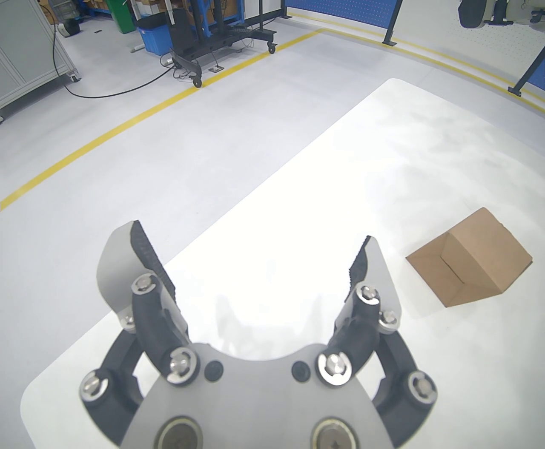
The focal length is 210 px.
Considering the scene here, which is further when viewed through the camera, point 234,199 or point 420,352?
point 234,199

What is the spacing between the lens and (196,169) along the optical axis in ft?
4.037

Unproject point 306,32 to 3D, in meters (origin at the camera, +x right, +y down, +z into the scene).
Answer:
(0.580, -2.464, 2.420)

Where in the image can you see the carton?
(471,263)

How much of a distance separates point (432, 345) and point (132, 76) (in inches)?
109.50

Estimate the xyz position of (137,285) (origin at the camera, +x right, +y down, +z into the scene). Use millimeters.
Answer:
(-47, 22, 77)

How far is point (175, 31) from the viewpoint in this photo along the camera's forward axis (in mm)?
1597

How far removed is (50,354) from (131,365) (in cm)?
113.5

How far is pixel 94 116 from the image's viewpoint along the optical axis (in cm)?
157.3

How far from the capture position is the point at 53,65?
1785mm

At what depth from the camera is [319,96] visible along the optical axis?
1618 mm

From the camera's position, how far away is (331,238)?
0.304m

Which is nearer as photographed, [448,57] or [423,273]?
[423,273]

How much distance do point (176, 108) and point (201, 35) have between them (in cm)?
88.1

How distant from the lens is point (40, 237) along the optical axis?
101.2cm

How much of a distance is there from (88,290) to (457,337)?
47.59 inches

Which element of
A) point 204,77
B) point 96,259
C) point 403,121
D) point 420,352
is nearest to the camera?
point 420,352

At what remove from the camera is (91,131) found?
1473 mm
